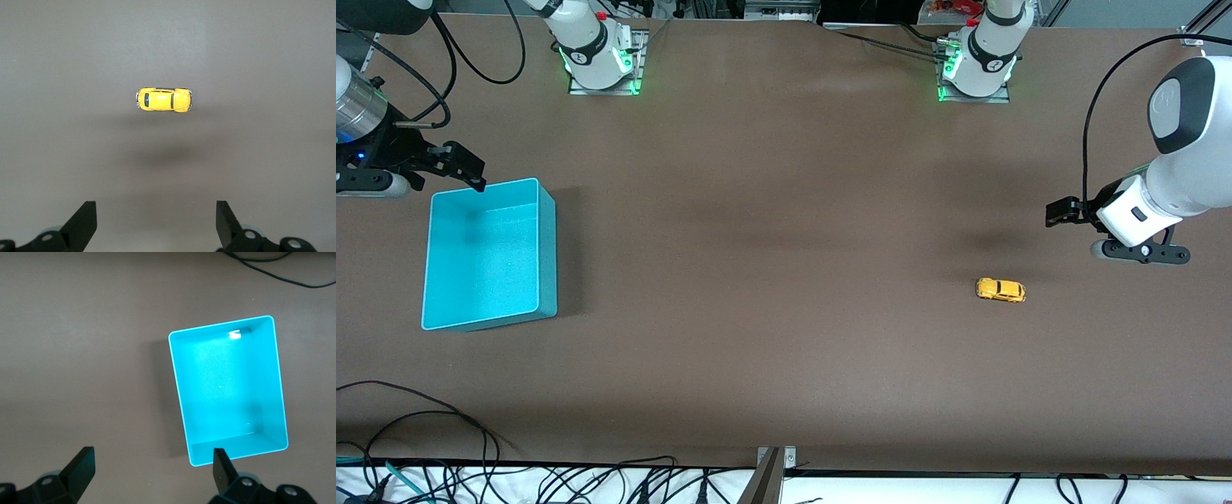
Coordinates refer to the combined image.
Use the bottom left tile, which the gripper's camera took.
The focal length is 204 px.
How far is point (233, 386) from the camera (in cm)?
56.3
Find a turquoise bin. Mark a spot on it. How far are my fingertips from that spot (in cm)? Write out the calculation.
Where the fingertips would meet: at (155, 452), depth: about 16.4 cm
Turquoise bin: at (225, 383), depth: about 56.2 cm
Ahead = object depth - fingertip depth = 56.2 - 16.4 = 39.8 cm
Right of the fingertips: about 16.8 cm
Down from the fingertips: about -4.7 cm
Total distance = sqrt(ahead^2 + right^2 + down^2) = sqrt(39.8^2 + 16.8^2 + (-4.7)^2) = 43.5 cm
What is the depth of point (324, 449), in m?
0.590
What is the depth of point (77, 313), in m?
0.535
